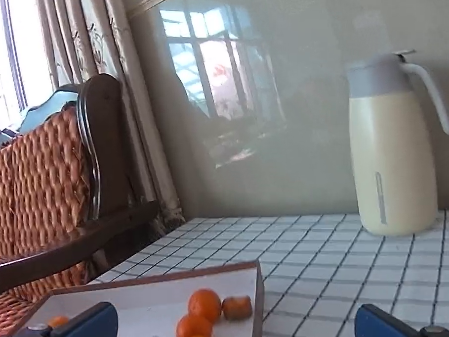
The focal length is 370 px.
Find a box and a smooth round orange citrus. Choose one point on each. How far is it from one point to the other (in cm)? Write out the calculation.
Box: at (151, 304), depth ≈ 49.3 cm
Smooth round orange citrus: at (189, 326), depth ≈ 37.4 cm
Gap in the image plane ≈ 7.0 cm
Depth gap = 49.3 − 37.4 = 11.9 cm
Total distance = √(gap in the image plane² + depth gap²) = √(7.0² + 11.9²) = 13.8 cm
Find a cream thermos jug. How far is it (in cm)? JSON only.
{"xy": [389, 138], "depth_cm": 48.6}
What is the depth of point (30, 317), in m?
0.45
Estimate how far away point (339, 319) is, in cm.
38.2
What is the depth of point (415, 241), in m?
0.50
